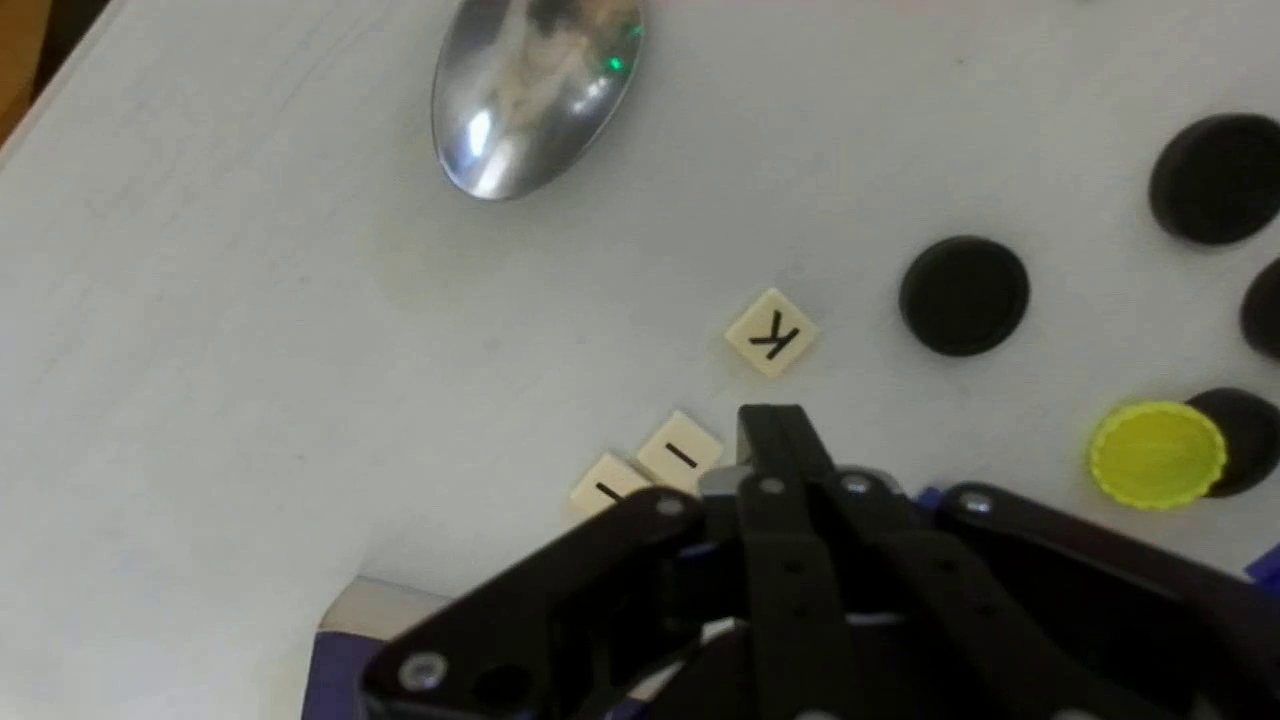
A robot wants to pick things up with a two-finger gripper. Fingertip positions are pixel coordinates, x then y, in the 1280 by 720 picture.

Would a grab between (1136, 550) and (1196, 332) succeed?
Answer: Yes

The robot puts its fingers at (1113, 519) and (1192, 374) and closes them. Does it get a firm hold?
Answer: Yes

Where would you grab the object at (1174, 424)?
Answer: [[1073, 517], [1218, 372]]

